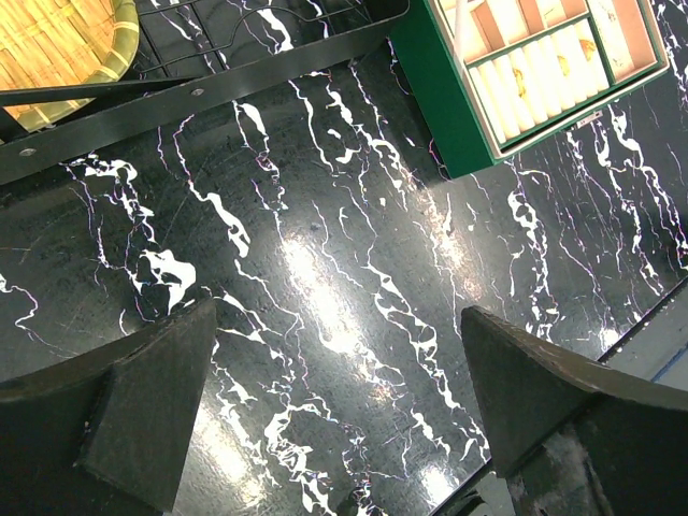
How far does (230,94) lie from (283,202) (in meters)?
0.086

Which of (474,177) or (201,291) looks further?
(474,177)

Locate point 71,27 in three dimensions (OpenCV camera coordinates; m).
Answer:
(-0.160, -0.137, 0.243)

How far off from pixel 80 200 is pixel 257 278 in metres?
0.129

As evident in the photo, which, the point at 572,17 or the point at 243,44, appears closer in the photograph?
the point at 243,44

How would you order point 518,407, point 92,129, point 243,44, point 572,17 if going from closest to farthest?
point 518,407
point 92,129
point 243,44
point 572,17

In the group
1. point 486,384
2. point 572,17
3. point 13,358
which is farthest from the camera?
point 572,17

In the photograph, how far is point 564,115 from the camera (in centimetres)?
34.8

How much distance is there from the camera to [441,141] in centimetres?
36.3

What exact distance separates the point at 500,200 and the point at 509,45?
0.132m

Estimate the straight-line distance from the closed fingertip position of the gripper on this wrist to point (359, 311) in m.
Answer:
0.197

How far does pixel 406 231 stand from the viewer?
0.361 metres

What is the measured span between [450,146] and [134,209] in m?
0.252

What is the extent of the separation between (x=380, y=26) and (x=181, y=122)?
154mm

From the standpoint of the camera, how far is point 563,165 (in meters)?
0.423

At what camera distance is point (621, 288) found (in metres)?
0.450

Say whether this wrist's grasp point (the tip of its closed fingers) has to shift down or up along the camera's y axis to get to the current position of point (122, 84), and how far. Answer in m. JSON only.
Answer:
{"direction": "up", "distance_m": 0.111}

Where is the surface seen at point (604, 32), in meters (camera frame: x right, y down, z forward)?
(0.243, -0.215, 0.388)

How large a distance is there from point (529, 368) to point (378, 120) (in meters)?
0.294

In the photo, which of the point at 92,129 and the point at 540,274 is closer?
the point at 92,129

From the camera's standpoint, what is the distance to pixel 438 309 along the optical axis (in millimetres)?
371

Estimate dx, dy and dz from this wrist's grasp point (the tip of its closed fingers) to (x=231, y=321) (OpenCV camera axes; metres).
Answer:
(-0.082, 0.025, 0.160)

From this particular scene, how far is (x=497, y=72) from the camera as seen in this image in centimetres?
32.6

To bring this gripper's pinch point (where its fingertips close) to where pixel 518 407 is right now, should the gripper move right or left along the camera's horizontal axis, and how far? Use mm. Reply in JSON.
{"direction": "right", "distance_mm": 45}

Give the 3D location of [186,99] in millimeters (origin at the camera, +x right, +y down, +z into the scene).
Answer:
(-96, -98, 250)

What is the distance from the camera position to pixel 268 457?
0.318 meters

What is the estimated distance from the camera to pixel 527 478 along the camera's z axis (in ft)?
0.318
